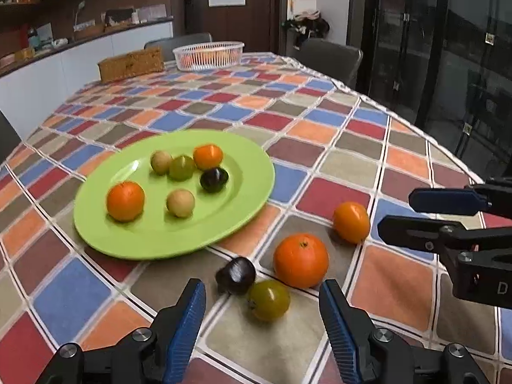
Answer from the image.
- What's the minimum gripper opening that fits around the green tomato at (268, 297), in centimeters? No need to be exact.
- 3 centimeters
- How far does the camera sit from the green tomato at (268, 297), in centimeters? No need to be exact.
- 16 centimeters
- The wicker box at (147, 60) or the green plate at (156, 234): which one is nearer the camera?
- The green plate
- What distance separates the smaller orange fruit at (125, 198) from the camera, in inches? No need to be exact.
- 9 inches
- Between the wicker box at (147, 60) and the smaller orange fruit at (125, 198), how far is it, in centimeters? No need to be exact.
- 86 centimeters
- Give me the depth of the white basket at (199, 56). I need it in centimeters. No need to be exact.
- 78 centimeters
